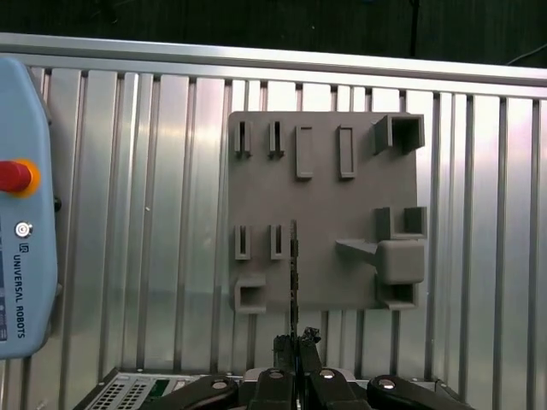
- camera range to the grey fixture tray seen at 335,172: 14.6 inches
- object width the grey fixture tray seen at 335,172: 7.9 inches
